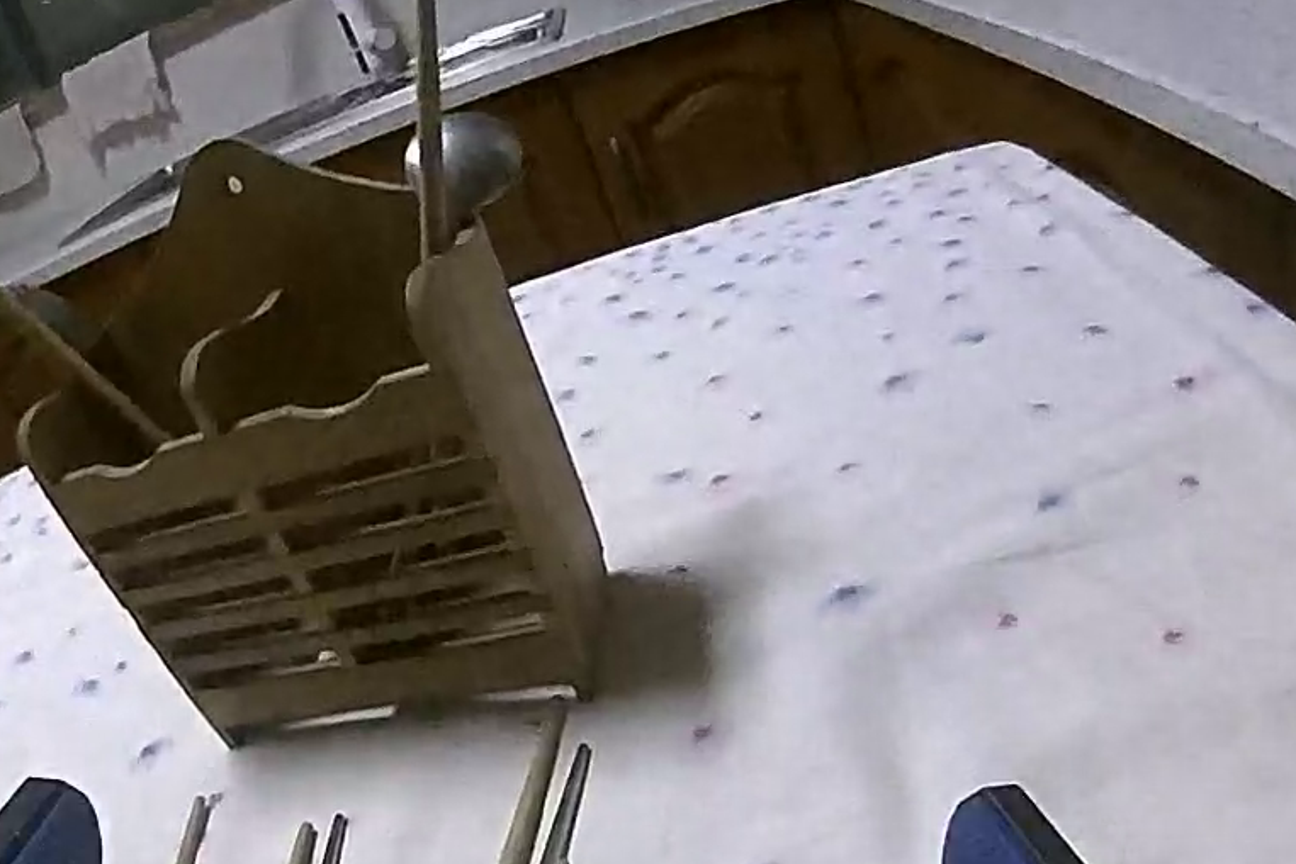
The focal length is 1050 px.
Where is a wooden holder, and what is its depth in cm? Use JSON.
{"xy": [355, 523], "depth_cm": 29.4}
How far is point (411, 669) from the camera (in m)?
0.323
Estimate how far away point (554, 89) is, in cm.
125.3
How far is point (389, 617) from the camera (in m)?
0.313
